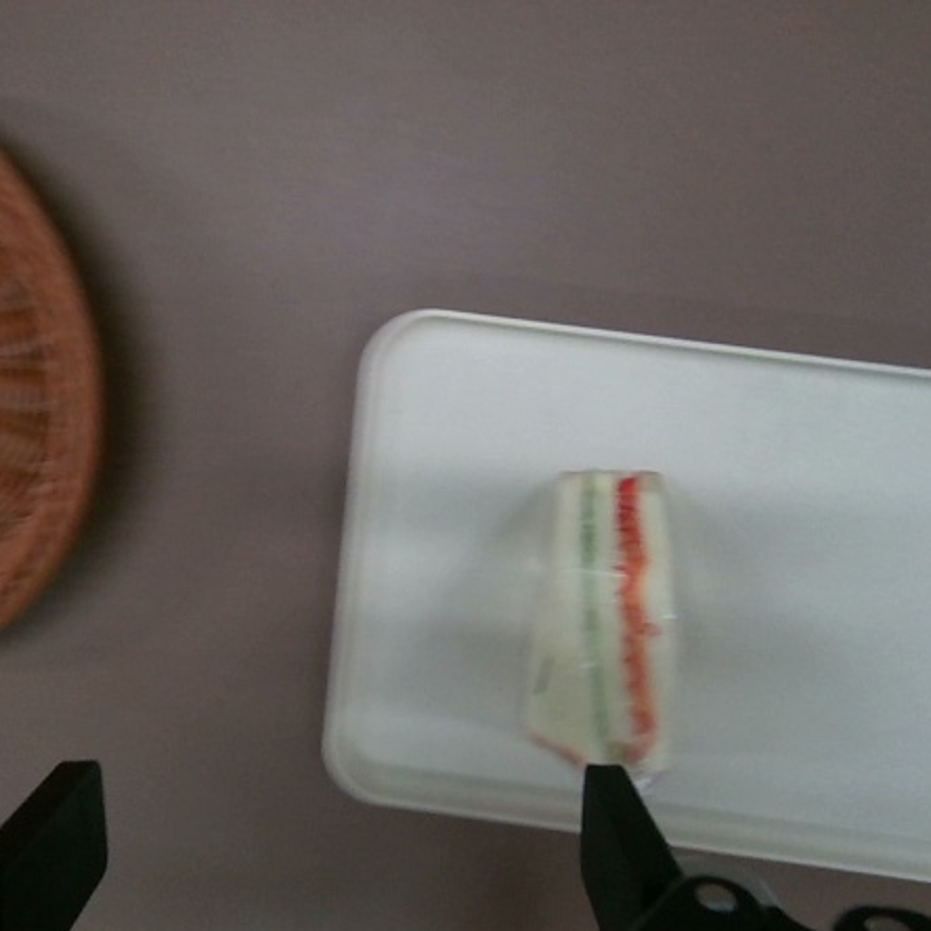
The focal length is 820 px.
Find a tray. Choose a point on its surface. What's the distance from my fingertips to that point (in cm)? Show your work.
Where the fingertips would meet: at (350, 774), depth ~ 16.3 cm
Tray: at (873, 518), depth ~ 39.7 cm
Forward = object depth - fingertip depth = 39.7 - 16.3 = 23.4 cm
Right of the fingertips ~ 23.9 cm
Down from the fingertips ~ -5.0 cm
Total distance = sqrt(forward**2 + right**2 + down**2) = sqrt(23.4**2 + 23.9**2 + (-5.0)**2) = 33.8 cm
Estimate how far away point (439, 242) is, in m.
0.387
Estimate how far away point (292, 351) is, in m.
0.404
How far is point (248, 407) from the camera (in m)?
0.412
